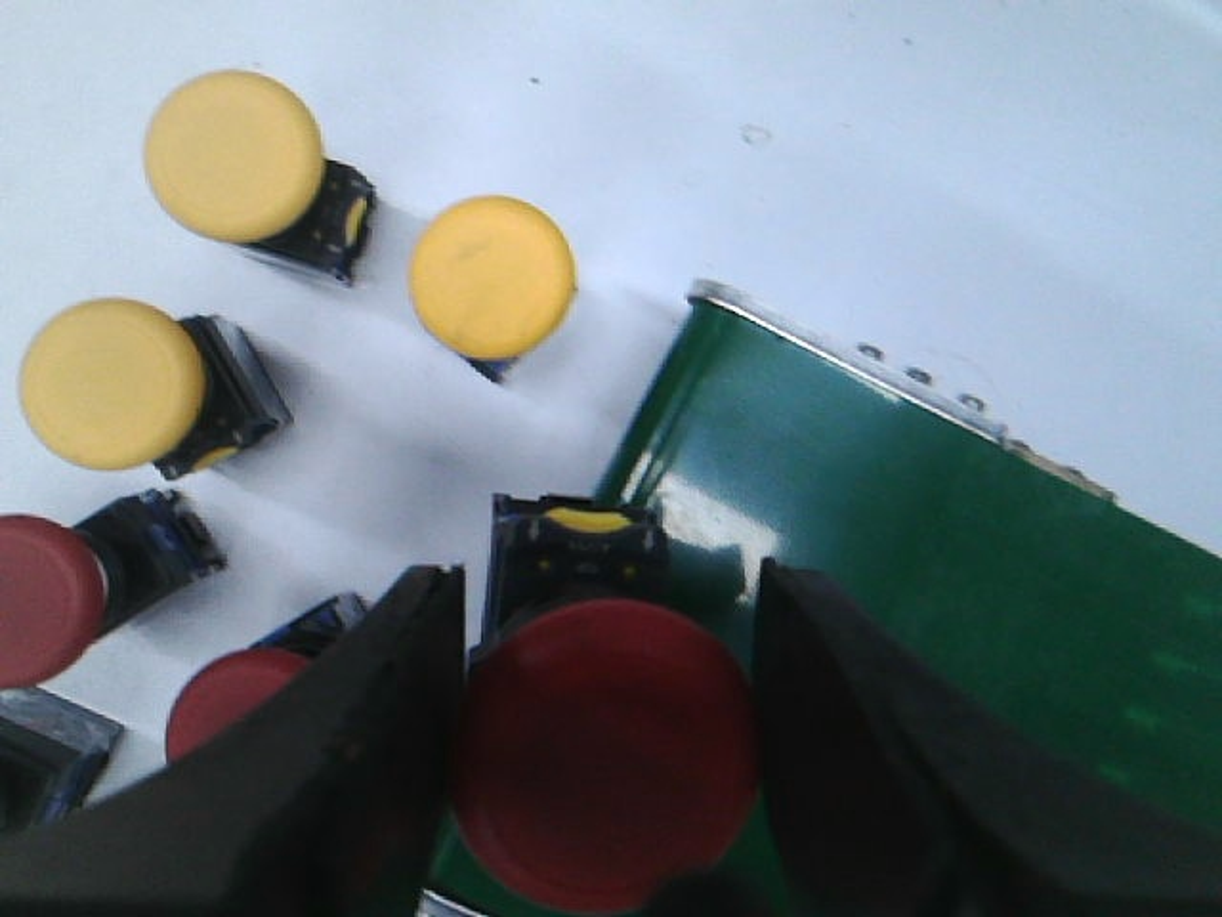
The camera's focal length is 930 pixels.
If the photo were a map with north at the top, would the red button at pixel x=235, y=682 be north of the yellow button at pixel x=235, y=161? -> No
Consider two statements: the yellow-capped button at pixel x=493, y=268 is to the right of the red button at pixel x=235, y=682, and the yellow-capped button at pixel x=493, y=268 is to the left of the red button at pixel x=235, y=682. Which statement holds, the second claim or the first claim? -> The first claim
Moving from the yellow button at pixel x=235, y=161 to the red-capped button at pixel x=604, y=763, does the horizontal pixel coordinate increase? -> Yes
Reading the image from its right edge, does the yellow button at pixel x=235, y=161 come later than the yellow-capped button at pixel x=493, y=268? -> Yes
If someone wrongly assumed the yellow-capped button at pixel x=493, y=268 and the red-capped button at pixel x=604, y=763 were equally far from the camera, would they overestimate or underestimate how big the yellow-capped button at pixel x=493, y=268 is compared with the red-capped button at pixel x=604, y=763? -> Underestimate
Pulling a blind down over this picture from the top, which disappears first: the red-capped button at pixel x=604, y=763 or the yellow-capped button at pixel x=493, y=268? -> The yellow-capped button
